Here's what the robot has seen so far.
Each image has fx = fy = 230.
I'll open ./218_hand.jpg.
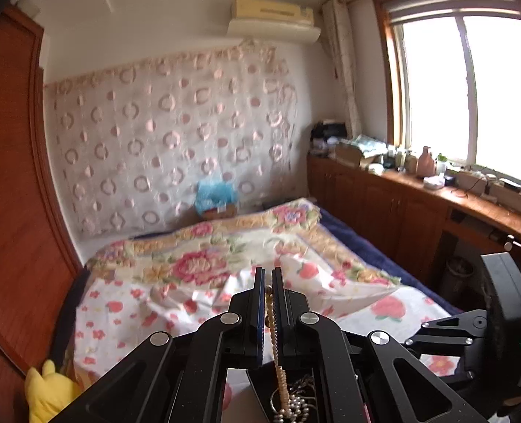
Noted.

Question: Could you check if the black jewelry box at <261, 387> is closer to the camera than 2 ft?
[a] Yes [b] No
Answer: [a]

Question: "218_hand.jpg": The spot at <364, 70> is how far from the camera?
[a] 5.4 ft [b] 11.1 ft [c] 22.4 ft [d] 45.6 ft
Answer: [a]

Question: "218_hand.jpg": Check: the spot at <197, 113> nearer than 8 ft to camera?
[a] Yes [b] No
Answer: [a]

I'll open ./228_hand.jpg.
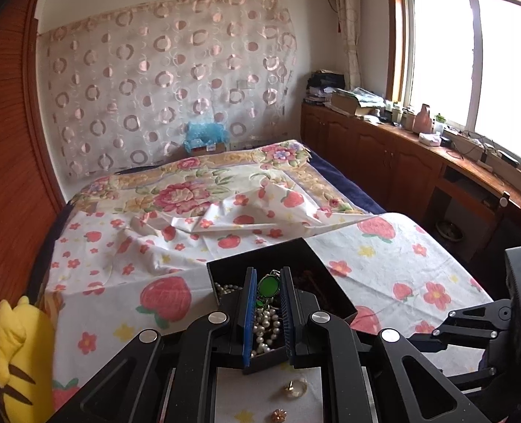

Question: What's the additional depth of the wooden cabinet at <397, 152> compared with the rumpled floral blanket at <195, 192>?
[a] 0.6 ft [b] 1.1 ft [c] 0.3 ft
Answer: [a]

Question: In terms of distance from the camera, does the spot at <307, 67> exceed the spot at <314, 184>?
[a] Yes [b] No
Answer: [a]

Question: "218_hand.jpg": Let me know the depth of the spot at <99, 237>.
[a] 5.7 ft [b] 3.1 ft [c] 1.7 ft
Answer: [a]

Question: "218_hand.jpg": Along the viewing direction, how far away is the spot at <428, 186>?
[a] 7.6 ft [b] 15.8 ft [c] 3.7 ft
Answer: [c]

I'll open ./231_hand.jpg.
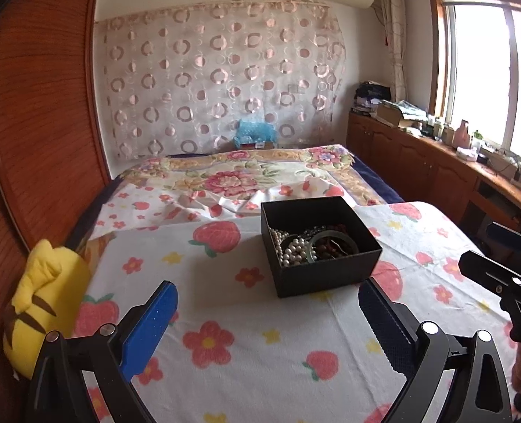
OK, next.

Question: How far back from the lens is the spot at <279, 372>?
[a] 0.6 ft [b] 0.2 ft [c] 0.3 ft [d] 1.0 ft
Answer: [a]

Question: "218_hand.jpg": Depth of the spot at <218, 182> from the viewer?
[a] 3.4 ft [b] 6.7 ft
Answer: [b]

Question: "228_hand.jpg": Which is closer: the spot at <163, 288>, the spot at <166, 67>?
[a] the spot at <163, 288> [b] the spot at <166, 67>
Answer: [a]

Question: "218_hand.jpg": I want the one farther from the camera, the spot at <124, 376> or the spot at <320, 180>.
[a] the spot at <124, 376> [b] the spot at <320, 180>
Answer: [b]

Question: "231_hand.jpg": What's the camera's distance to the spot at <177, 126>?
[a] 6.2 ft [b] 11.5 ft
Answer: [a]

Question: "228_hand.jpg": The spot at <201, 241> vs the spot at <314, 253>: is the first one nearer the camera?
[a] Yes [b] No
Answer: [b]

